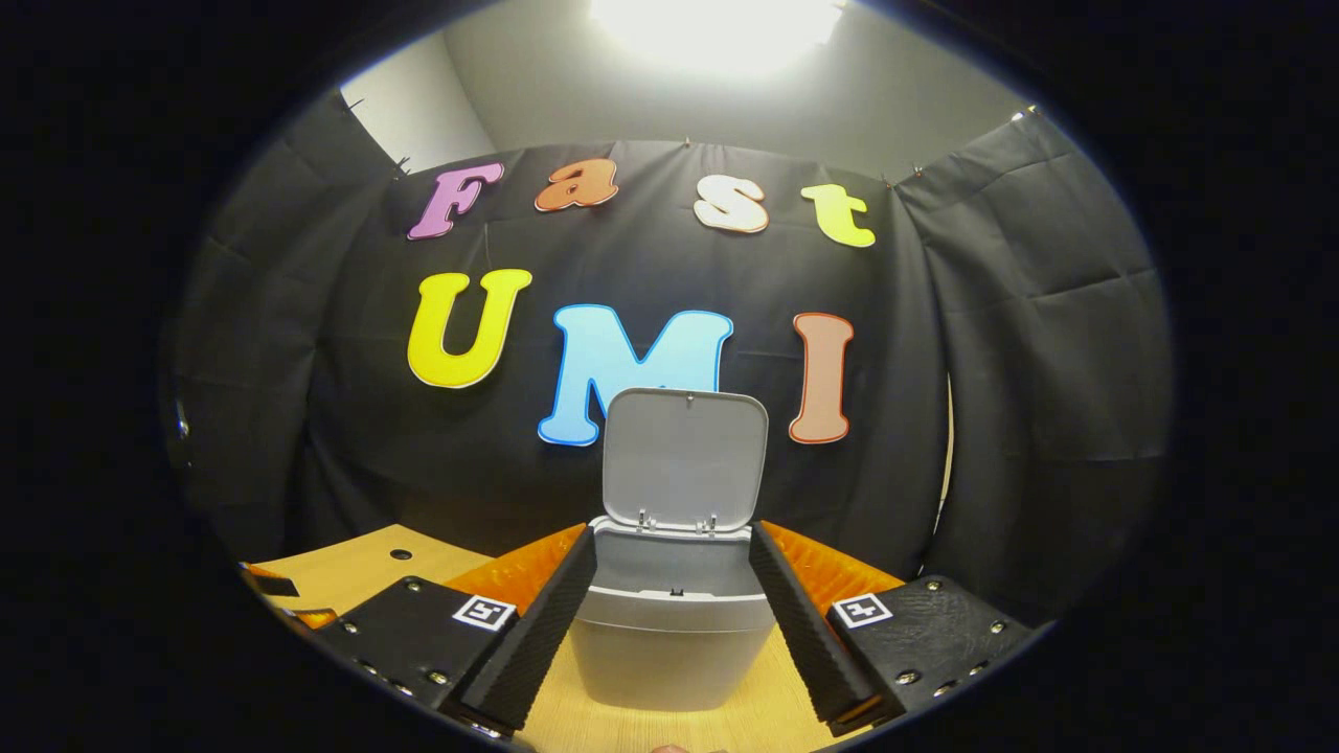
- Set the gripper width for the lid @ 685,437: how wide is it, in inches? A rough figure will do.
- Approximately 8 in.
